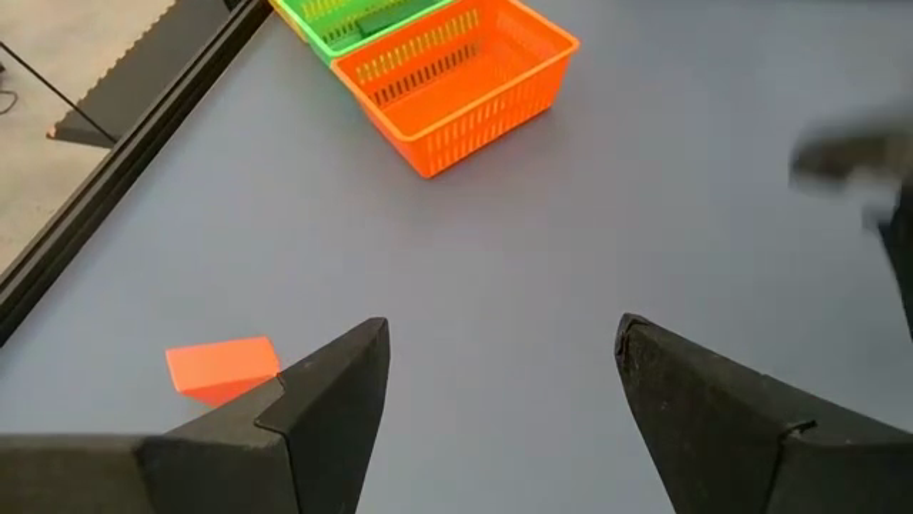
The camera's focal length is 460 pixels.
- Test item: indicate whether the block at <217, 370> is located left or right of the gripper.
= left
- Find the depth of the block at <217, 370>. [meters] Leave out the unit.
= 0.257
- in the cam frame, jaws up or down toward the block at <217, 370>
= down
